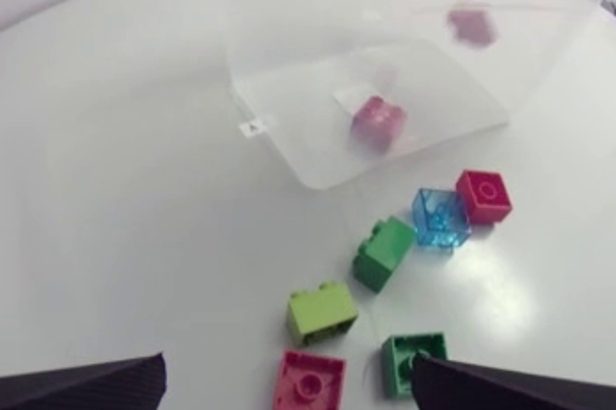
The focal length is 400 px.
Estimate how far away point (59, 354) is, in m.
0.208
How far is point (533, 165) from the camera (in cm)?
29.7
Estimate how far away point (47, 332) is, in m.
0.213
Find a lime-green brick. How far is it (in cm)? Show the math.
Location: (322, 309)
Edges: (289, 322), (351, 302)
Size in pixels = sqrt((351 - 289)^2 + (322 - 302)^2) = 65 px
Actual size ≈ 3.3 cm
Distance = focal length * actual size / size in pixels = 400 * 3.3 / 65 = 20.3 cm
